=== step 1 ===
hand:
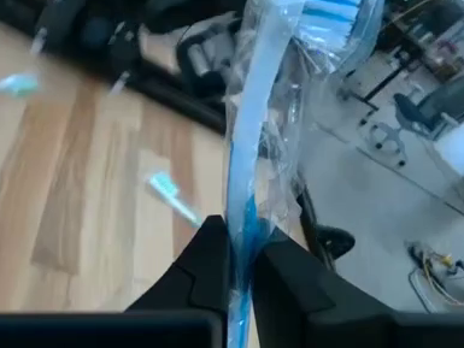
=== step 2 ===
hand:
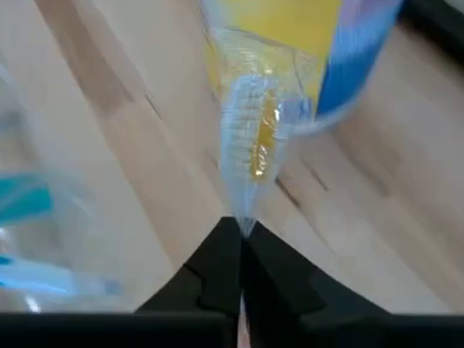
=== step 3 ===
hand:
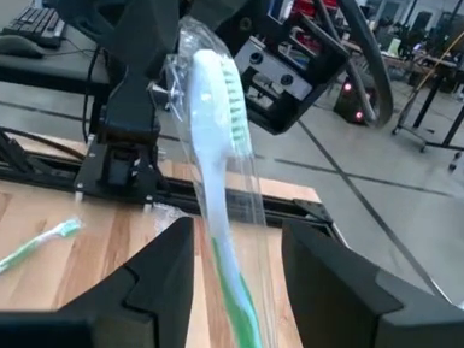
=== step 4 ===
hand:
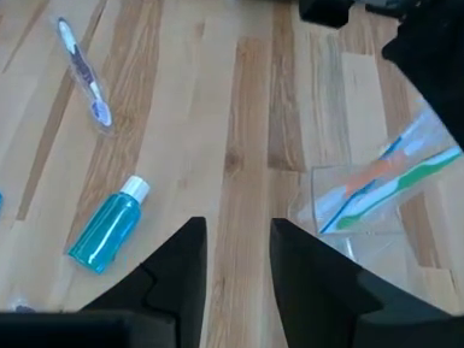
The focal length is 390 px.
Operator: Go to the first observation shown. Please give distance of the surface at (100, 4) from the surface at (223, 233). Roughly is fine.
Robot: ~45 cm
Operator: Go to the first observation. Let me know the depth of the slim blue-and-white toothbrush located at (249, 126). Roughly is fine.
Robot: ~9 cm
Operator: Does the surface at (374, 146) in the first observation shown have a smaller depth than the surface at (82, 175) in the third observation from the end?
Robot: No
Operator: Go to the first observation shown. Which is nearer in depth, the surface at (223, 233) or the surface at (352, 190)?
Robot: The surface at (223, 233)
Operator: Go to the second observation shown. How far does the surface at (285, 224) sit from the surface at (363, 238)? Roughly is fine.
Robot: ~4 cm
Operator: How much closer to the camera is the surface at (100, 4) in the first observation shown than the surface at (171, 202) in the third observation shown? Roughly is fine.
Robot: 18 cm
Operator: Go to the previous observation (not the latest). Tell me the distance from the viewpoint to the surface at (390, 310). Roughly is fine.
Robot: ~6 cm
